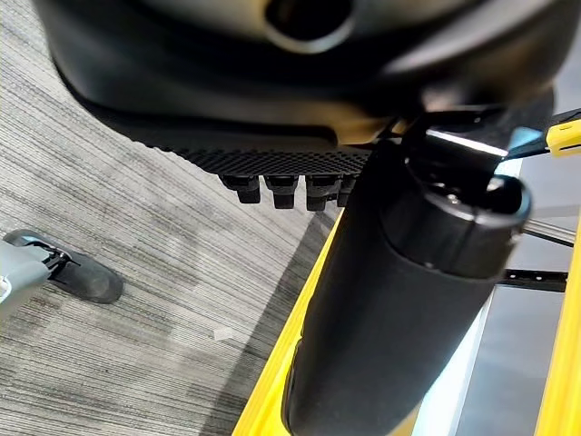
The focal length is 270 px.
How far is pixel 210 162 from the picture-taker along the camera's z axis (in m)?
0.089

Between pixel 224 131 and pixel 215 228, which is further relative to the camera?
pixel 215 228

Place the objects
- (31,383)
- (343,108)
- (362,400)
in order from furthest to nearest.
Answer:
(31,383) > (362,400) > (343,108)

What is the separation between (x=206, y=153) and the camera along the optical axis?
78 millimetres

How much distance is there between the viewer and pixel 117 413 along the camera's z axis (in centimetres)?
51.4

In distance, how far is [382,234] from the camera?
0.060 meters

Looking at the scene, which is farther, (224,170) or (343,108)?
(224,170)

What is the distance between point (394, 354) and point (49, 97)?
652 millimetres

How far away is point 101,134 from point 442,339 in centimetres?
62.2

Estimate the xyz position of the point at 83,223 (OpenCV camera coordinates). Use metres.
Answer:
(-0.395, -0.009, 0.485)

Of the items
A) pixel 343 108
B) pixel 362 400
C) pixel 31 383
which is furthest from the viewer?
pixel 31 383

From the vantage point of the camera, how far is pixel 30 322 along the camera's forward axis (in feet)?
1.467

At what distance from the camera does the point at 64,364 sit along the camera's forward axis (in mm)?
471

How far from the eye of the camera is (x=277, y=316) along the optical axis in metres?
0.703

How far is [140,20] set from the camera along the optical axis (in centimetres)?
4.0

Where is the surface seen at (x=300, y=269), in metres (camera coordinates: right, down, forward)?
(-0.012, 0.109, 0.739)

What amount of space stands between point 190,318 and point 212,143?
605 millimetres

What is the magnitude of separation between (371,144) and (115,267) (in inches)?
23.18

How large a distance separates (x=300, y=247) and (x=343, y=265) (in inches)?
26.38

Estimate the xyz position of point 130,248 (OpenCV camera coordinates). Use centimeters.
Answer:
(-33.6, 3.7, 52.3)

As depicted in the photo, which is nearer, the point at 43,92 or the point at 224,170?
the point at 224,170

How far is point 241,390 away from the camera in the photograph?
0.651 m

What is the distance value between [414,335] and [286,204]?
0.541 ft
